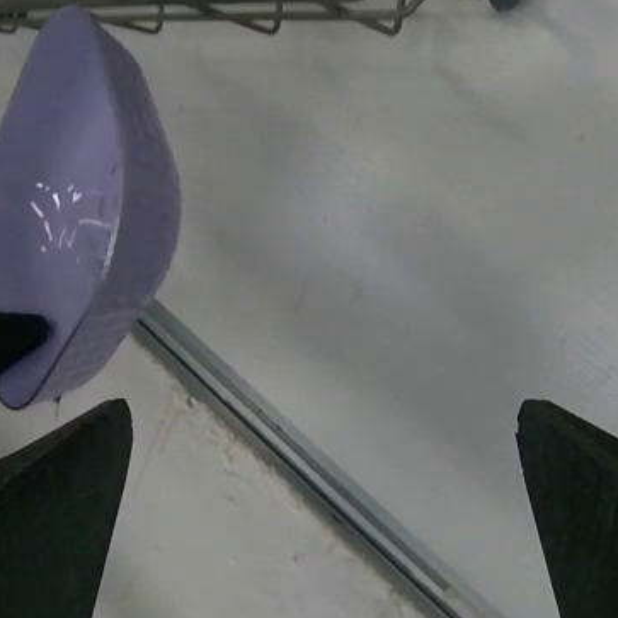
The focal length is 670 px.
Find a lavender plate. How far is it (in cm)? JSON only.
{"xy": [82, 223], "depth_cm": 30.0}
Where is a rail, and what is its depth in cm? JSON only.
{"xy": [341, 486], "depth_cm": 47.3}
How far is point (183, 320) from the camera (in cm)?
54.0
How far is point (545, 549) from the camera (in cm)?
13.2
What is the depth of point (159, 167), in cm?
22.8
